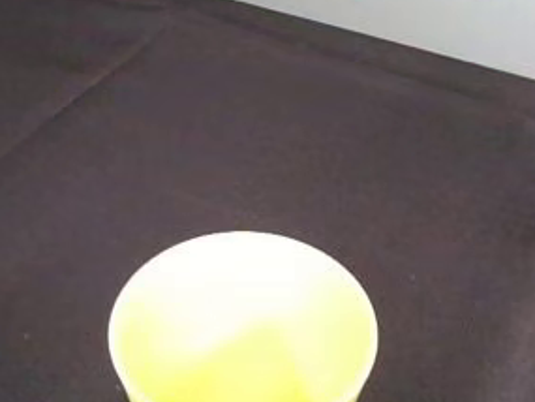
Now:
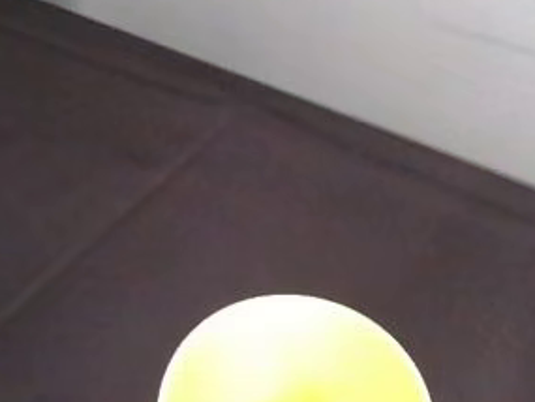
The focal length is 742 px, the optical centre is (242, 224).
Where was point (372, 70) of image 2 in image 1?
[324, 1]
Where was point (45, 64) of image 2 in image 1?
out of view
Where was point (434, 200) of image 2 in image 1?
[384, 83]
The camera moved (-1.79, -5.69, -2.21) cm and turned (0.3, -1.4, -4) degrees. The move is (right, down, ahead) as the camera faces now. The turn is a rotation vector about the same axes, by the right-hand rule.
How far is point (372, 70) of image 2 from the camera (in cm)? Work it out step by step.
Same point in image 1: (324, 1)
Lens distortion: small
With the camera's turn undone = (324, 1) rotated by (-0.3, 1.4, 4) degrees = (358, 11)
Parallax in y = 11 - 70 = -59 px
Pixels from centre = 11 - 224 = -213 px
Depth = (focal length * move down - pixels from centre * move ahead) / parallax = (742 * (-5.69) - (-213) * (-2.21)) / (-59) = (-4221.98 - 470.73) / (-59) = -4692.71 / (-59) = 79.5 cm
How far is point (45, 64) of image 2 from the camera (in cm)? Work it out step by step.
Same point in image 1: out of view, so can't triangulate
Depth: about 53.0 cm
